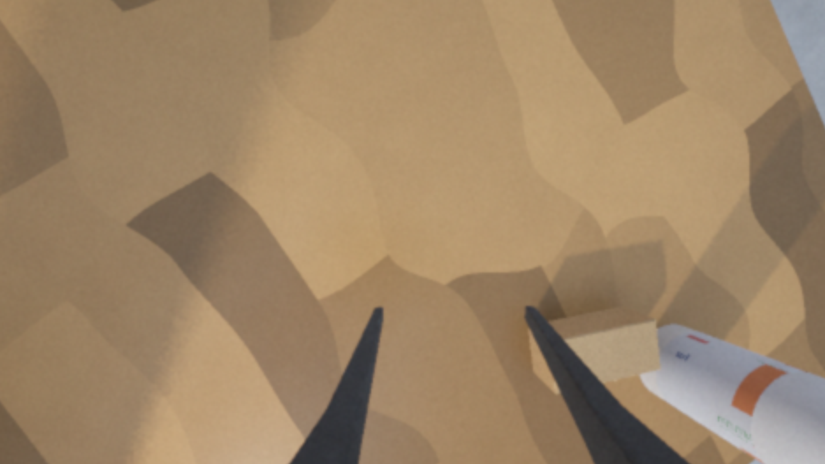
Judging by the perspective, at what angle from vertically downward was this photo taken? 8 deg
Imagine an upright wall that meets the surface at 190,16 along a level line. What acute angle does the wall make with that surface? 90 deg
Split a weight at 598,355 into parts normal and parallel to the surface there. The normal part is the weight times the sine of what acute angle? 90 deg
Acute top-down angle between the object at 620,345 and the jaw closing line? 8 deg
